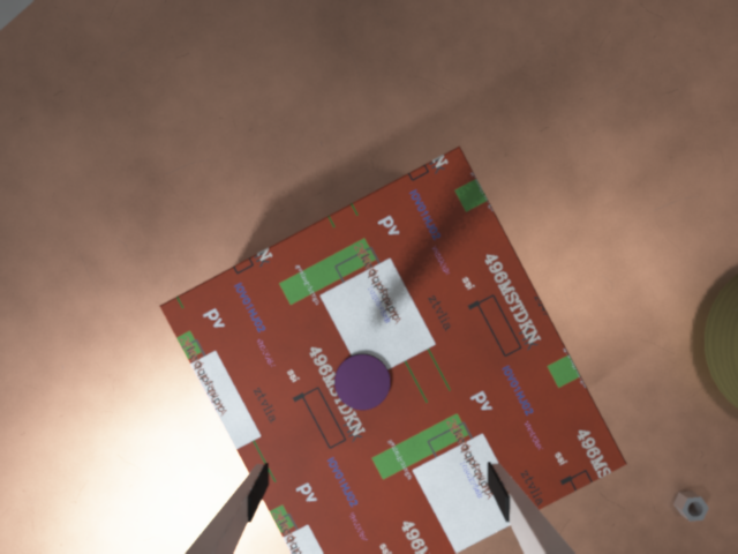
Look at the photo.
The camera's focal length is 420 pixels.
Input: between the nut located at <697, 507> and the box located at <441, 354> which is further from camera
Output: I think the nut.
Input: the depth at point <700, 62>?
Output: Point <700, 62> sits about 23.6 cm away.
Input: Which has more distance from the camera: the coin located at <362, 381> or point <198, 155>?
Output: Point <198, 155> lies farther out.
Input: How much distance separates the camera from point <187, 419>?
Output: Depth: 24.0 cm.
